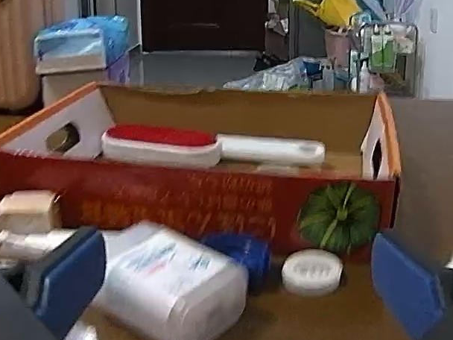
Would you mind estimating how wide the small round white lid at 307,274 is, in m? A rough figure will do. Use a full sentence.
The estimated width of the small round white lid at 307,274 is 0.04 metres.
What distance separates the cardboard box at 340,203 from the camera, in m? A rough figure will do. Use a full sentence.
The distance between the lens and the cardboard box at 340,203 is 0.37 metres.
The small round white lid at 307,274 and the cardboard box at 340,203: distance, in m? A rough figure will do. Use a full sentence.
The straight-line distance between the small round white lid at 307,274 and the cardboard box at 340,203 is 0.05 metres.
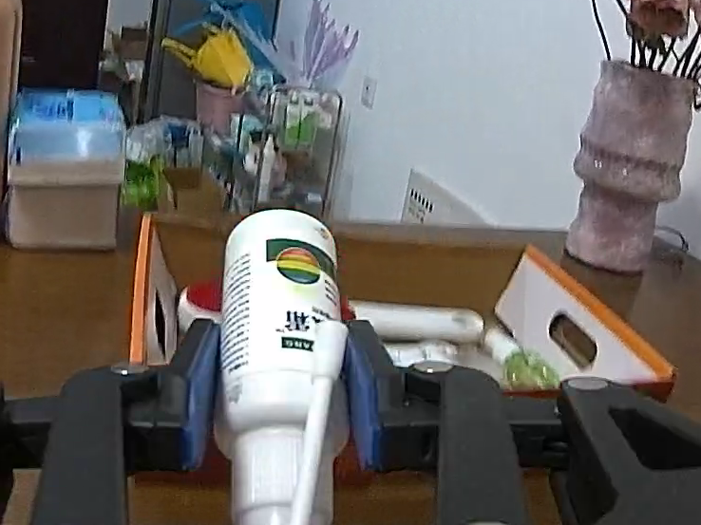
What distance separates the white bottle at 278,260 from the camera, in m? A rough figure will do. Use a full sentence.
The distance between the lens and the white bottle at 278,260 is 0.16 metres.
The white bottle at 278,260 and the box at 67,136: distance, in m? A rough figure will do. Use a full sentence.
The straight-line distance between the white bottle at 278,260 and the box at 67,136 is 0.47 metres.
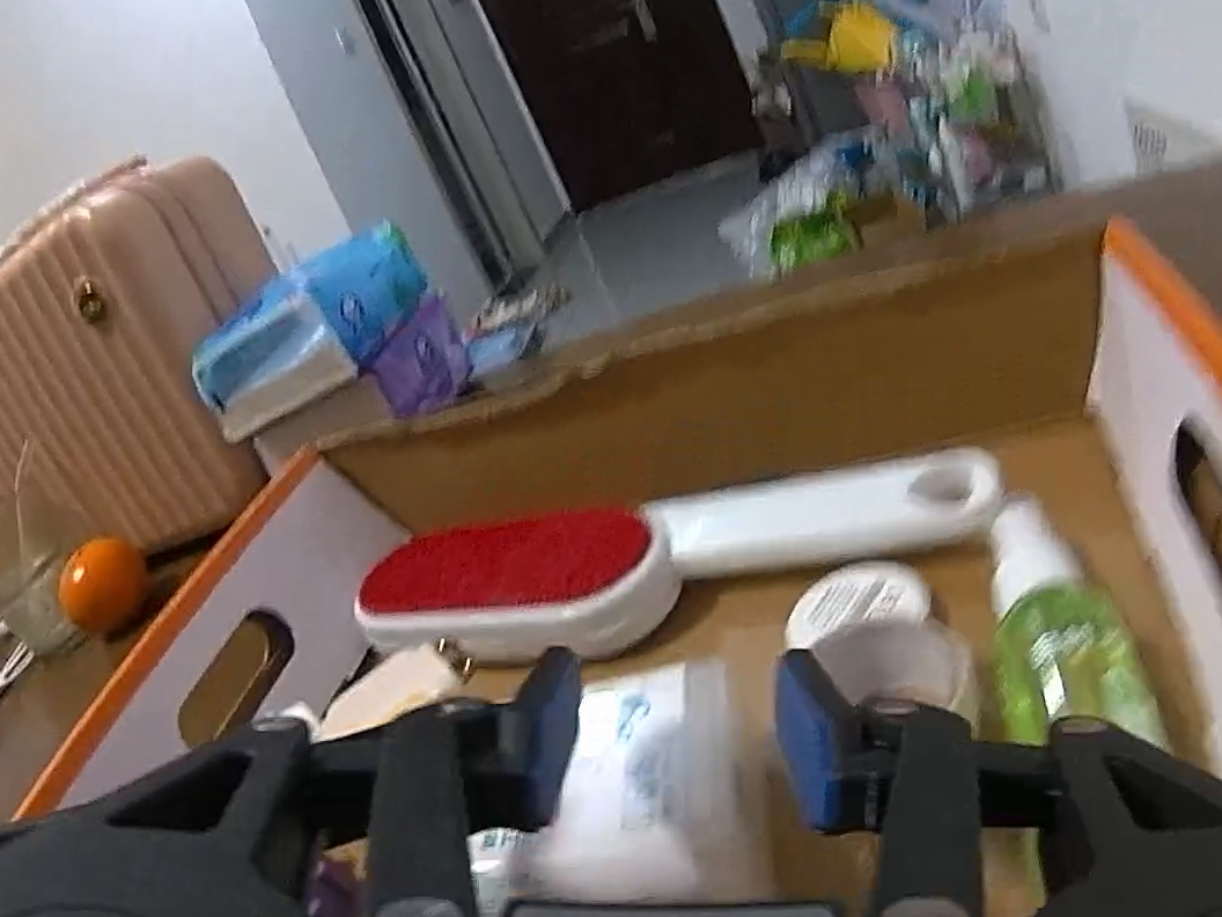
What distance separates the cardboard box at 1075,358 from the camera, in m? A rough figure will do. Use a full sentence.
The distance between the lens and the cardboard box at 1075,358 is 0.27 metres.
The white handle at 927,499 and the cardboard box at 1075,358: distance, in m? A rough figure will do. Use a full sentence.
The straight-line distance between the white handle at 927,499 and the cardboard box at 1075,358 is 0.08 metres.
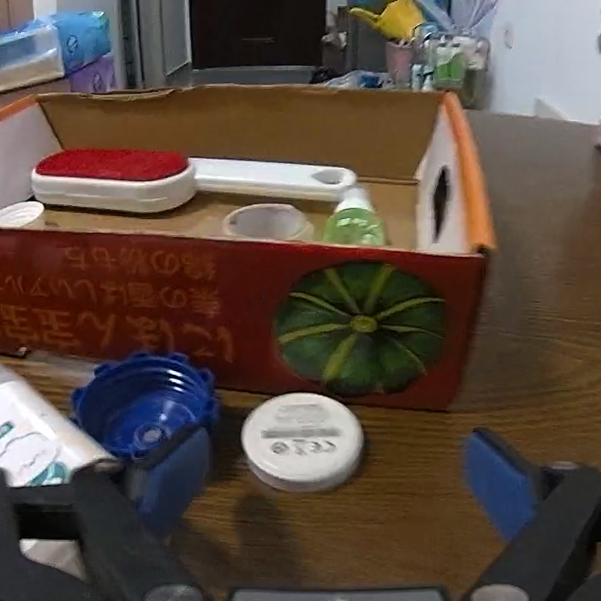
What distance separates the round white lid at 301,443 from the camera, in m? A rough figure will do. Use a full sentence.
The distance between the lens and the round white lid at 301,443 is 0.18 metres.
